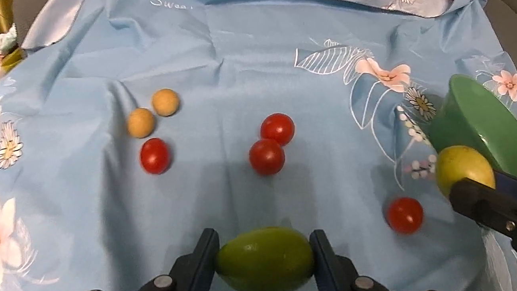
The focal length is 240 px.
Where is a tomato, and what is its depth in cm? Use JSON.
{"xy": [267, 153], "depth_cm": 18.5}
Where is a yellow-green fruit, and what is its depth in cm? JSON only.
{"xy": [271, 261], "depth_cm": 9.4}
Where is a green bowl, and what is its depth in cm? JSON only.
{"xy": [470, 117], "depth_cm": 16.5}
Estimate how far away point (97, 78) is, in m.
0.190
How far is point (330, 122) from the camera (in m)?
0.241
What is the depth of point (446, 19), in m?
0.441
